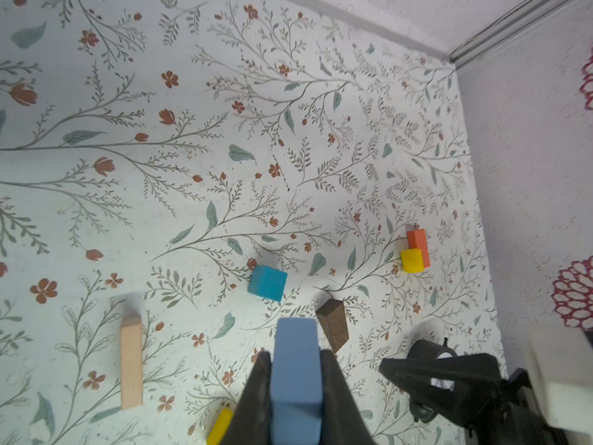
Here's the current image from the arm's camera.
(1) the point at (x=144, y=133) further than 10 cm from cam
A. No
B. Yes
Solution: B
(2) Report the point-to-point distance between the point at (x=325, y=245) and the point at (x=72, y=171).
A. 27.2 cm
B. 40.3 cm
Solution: A
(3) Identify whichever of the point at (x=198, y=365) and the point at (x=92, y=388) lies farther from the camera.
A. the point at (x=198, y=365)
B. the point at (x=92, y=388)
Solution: A
